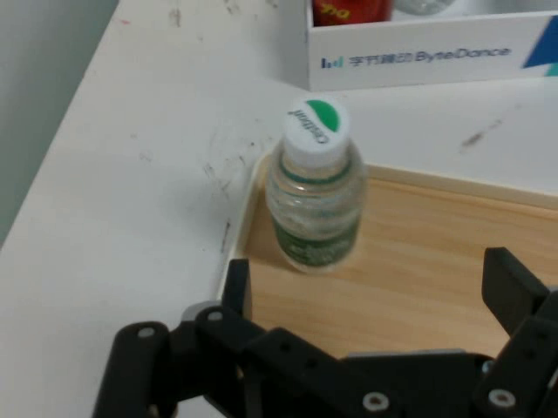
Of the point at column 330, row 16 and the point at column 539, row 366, the point at column 539, row 366 is higher.
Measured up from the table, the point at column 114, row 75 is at 0.0 in.
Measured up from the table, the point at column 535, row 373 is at 11.6 in.
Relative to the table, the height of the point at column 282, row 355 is 11.4 in.
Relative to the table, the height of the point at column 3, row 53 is 0.0 in.
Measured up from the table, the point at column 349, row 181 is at 5.8 in.
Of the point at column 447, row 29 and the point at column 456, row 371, the point at column 447, row 29 is lower.
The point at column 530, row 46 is 1.7 in above the table.
